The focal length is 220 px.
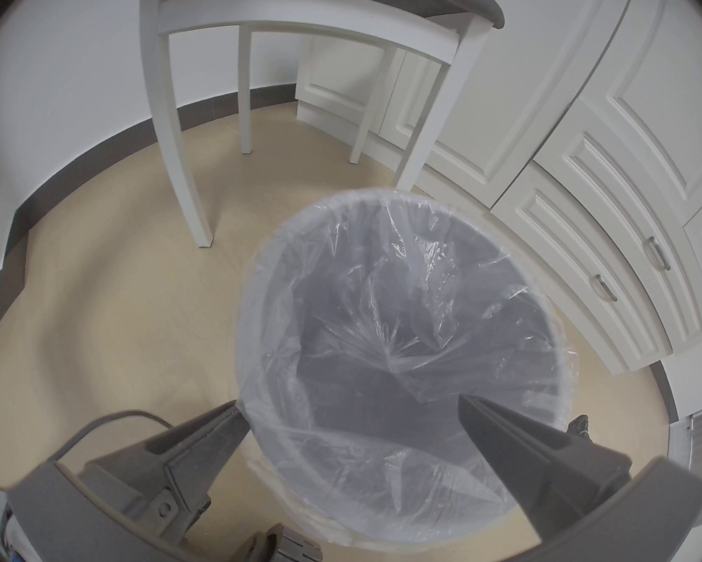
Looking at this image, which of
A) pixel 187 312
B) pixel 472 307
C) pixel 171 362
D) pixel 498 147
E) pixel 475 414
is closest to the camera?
pixel 475 414

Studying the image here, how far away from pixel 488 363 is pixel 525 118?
542mm

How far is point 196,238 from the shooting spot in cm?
35.1

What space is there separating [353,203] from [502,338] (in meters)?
0.17

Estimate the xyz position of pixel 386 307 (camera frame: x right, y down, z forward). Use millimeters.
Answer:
(35, 26, 212)

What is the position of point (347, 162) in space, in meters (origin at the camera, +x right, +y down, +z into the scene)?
(-0.011, -0.369, 0.639)

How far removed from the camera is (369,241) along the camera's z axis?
17.6cm

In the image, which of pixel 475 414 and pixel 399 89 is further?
pixel 399 89

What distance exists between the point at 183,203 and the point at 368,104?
503mm

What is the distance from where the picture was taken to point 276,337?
10.4 centimetres

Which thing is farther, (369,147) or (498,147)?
(369,147)

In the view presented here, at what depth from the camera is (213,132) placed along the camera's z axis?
617 mm

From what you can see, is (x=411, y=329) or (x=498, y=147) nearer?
(x=411, y=329)

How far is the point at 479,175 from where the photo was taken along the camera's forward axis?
50.3cm

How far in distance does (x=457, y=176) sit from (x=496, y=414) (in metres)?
0.64

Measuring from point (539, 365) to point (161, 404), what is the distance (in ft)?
1.47

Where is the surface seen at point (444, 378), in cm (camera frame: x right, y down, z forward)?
(9.4, 9.7, 19.8)

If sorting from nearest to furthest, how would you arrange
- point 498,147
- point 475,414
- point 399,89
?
point 475,414
point 498,147
point 399,89

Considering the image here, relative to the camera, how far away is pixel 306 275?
0.15m

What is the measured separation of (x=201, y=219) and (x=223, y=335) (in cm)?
20.0

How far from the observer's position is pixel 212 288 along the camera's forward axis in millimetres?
338

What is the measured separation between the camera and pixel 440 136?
0.50m

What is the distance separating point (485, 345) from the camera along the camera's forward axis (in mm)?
177
